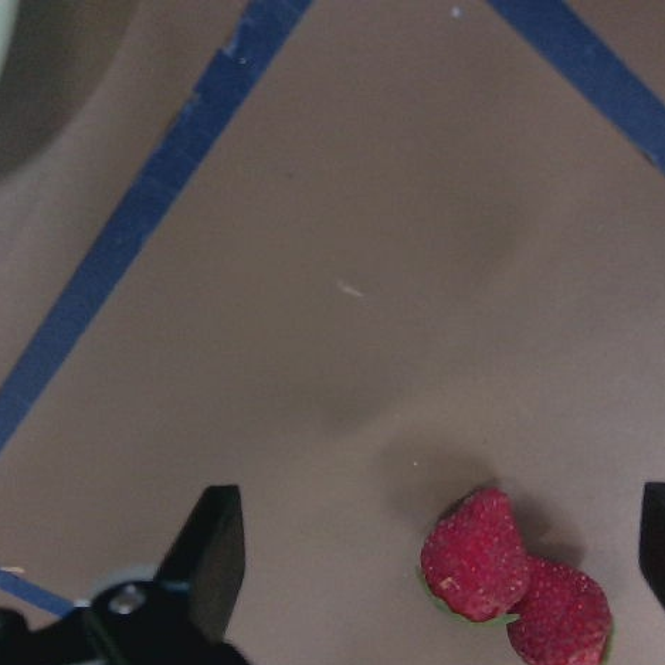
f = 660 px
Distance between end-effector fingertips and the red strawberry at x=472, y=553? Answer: ~0.032 m.
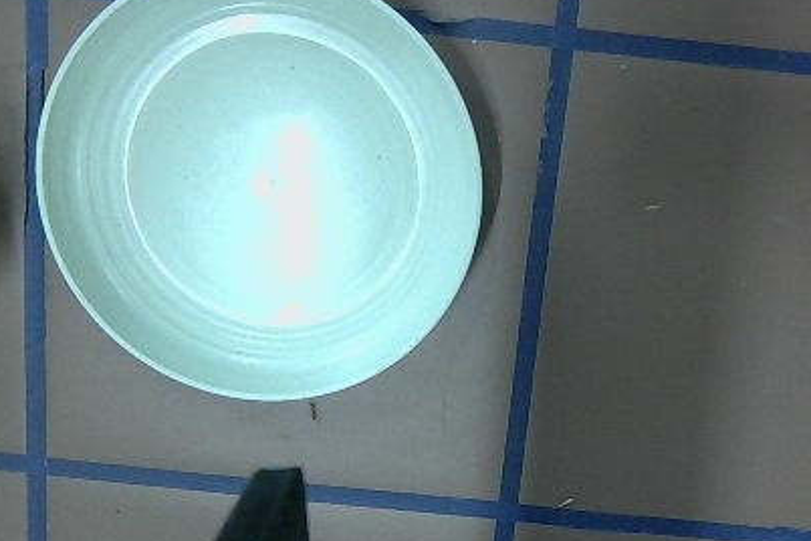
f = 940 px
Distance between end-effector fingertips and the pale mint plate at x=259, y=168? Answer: ~0.318 m.
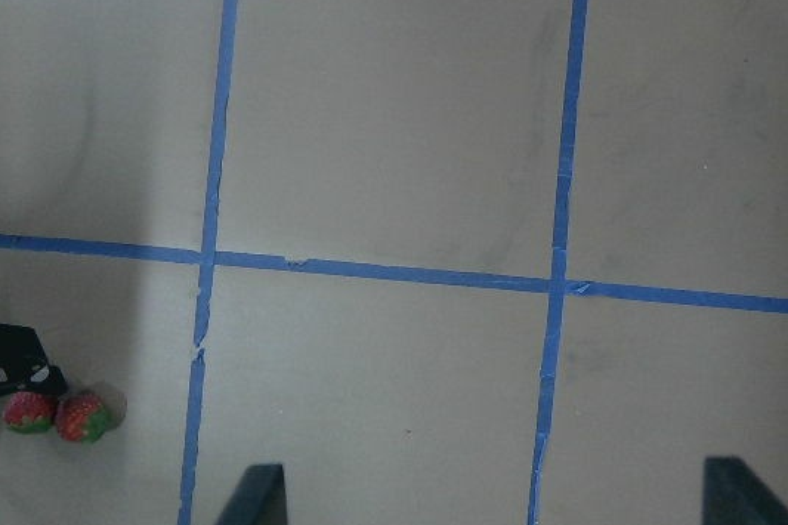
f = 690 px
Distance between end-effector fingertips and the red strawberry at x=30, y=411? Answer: ~0.420 m.
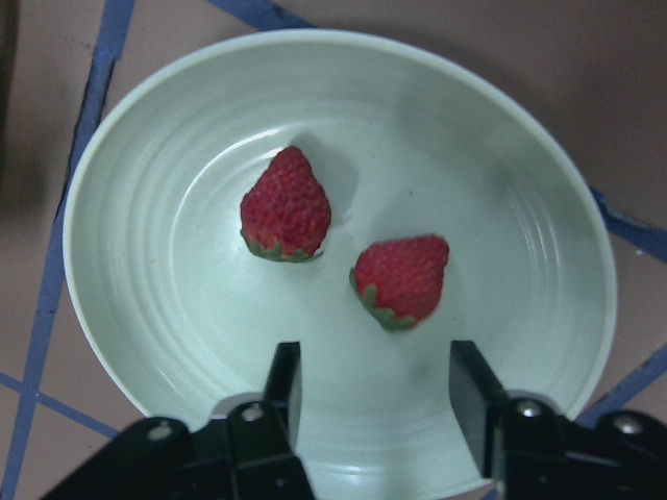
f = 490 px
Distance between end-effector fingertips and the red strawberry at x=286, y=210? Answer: ~0.059 m.
